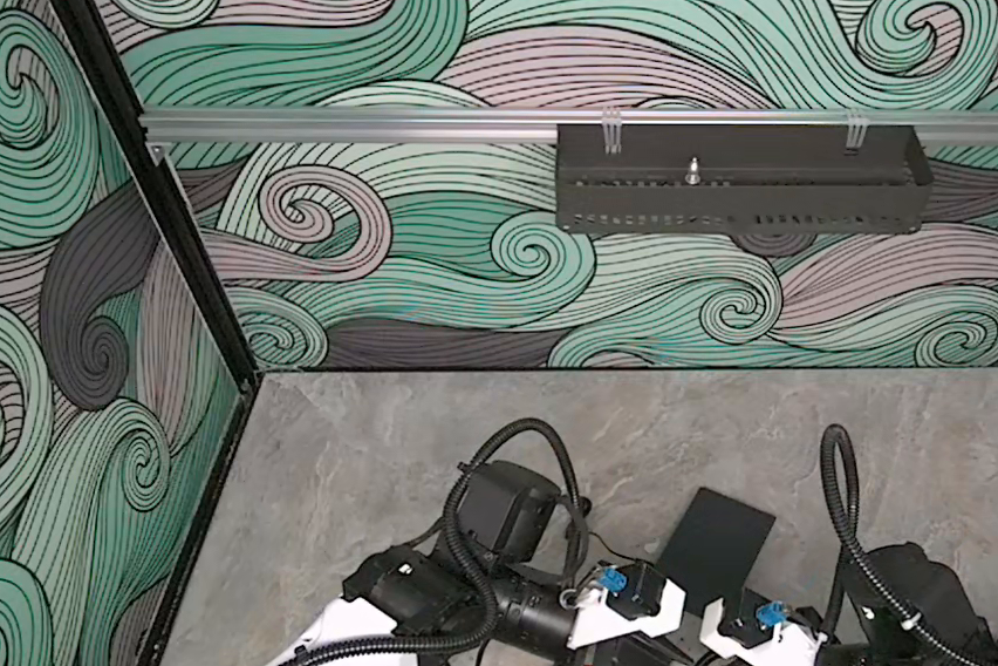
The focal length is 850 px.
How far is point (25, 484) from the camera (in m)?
0.825
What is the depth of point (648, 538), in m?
1.061
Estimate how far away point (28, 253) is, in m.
0.822
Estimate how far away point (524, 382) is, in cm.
124.3
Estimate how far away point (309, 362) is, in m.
1.276
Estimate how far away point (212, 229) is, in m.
1.104
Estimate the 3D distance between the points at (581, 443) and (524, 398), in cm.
12.1
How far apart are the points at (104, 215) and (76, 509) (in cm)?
32.8
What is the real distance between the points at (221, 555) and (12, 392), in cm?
31.3
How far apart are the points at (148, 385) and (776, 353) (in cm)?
84.3
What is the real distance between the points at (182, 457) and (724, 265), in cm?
76.4
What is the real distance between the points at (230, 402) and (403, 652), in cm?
87.7
